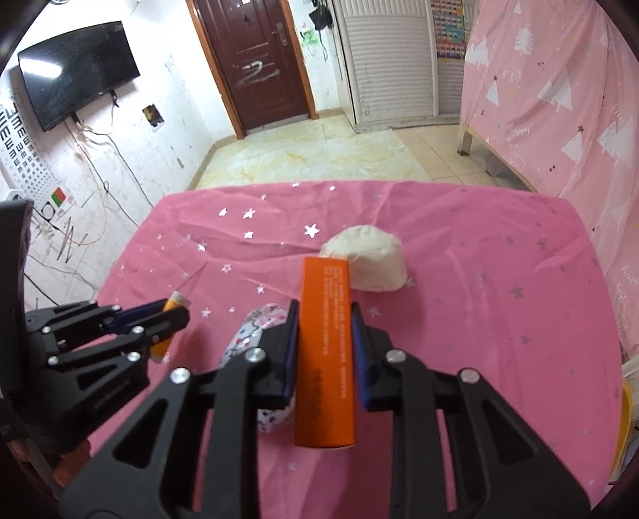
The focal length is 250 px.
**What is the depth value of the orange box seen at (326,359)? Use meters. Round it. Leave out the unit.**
0.09

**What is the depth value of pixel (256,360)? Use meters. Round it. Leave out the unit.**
0.07

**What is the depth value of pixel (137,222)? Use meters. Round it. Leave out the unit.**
1.17

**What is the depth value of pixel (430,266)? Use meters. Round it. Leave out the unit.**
0.17

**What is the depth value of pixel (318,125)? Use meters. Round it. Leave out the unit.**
2.17

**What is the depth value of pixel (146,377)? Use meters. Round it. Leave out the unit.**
0.08

